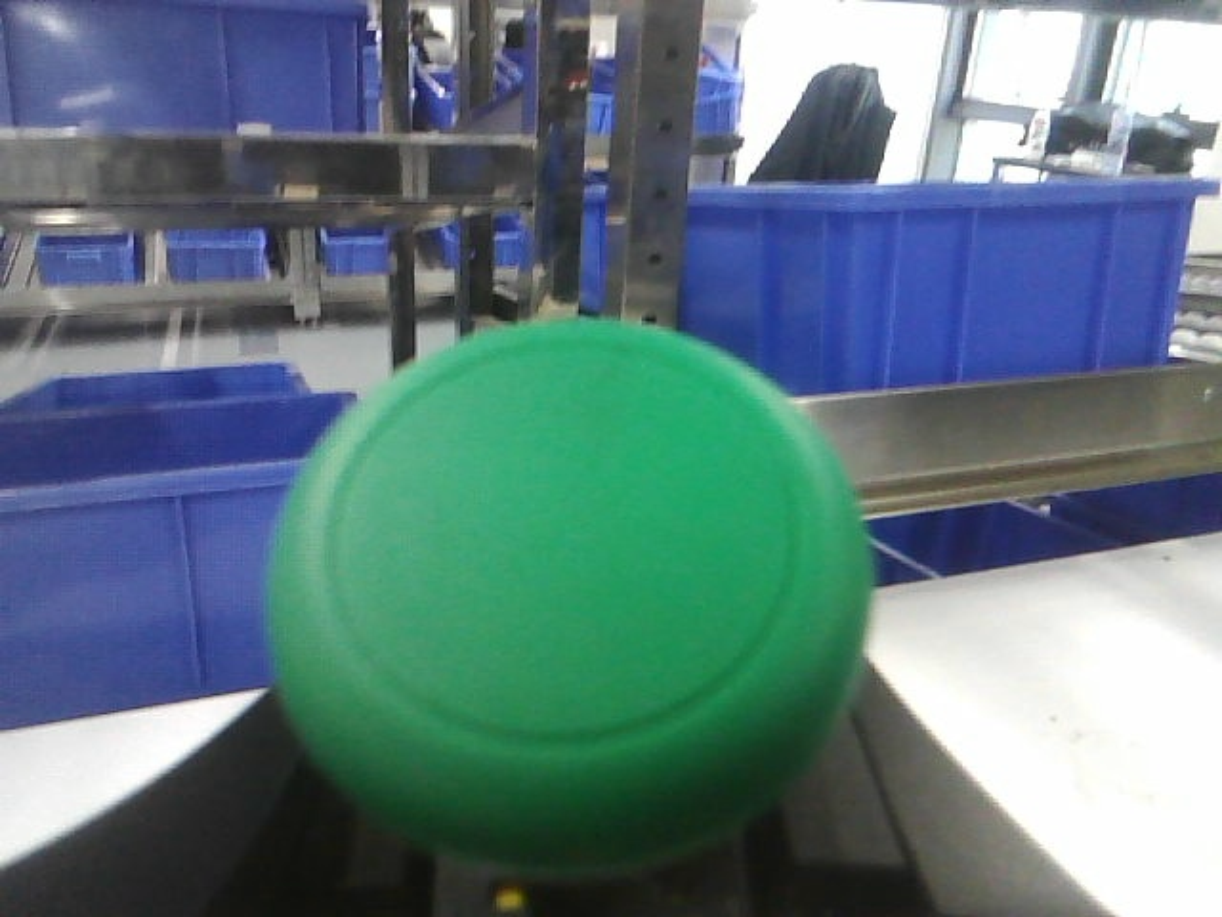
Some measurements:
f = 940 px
Side to side, the width of the green button is about 0.05m.
